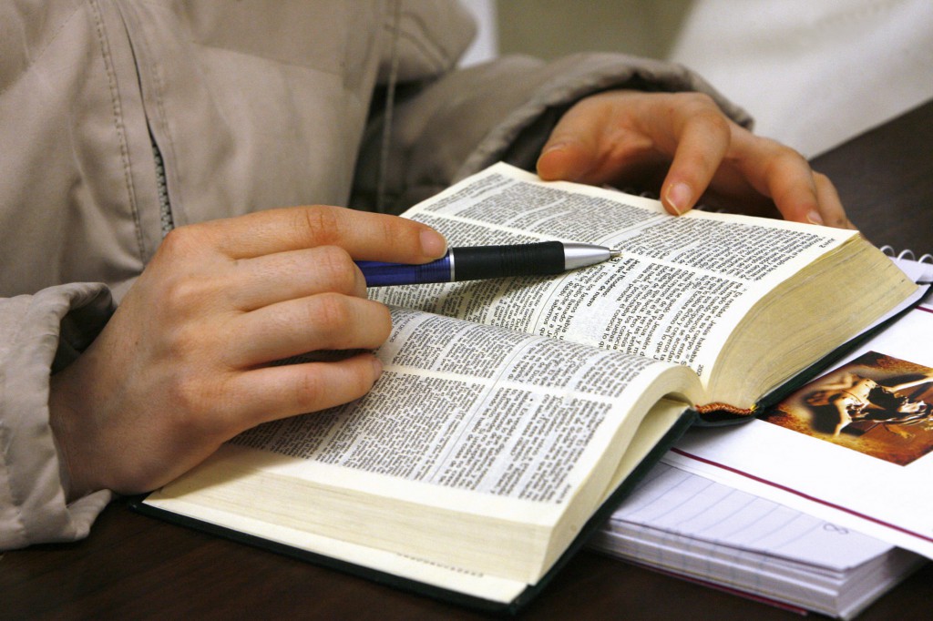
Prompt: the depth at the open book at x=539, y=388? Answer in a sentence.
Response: The depth is 41.7 centimetres.

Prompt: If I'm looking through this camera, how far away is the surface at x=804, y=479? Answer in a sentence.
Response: The camera is 40.6 centimetres from the surface at x=804, y=479.

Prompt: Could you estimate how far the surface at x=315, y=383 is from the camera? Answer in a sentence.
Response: I'd estimate 41.9 centimetres.

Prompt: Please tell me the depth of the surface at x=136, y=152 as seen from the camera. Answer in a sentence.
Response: The depth is 54.6 centimetres.

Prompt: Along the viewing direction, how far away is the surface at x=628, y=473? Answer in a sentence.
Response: The depth is 40.3 centimetres.

